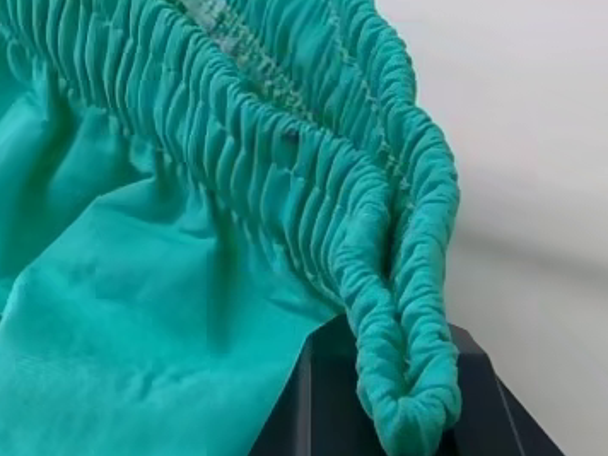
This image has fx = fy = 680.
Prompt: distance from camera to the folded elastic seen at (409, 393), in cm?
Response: 6.5 cm

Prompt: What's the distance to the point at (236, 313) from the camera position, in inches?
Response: 4.3 in

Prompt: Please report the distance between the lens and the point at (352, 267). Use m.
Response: 0.077 m

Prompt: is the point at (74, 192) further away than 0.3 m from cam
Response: no

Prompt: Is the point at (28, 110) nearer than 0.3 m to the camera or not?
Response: yes

